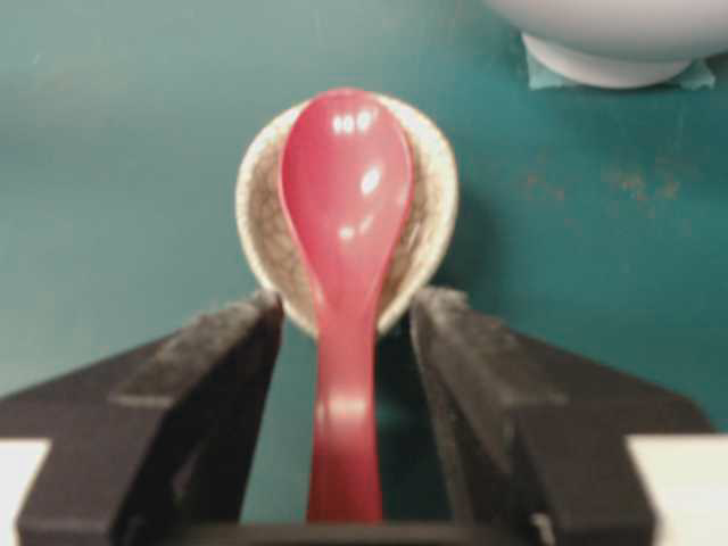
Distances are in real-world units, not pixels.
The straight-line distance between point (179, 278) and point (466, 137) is 11.2 centimeters.
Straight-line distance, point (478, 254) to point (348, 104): 6.2 centimeters.
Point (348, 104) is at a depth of 23.0 centimeters.
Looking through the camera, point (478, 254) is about 23.2 centimeters away.
